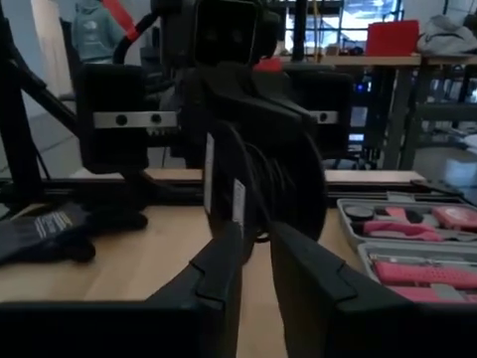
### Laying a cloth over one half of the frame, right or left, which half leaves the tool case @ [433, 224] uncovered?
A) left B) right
A)

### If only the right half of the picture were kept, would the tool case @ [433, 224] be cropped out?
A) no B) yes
A)

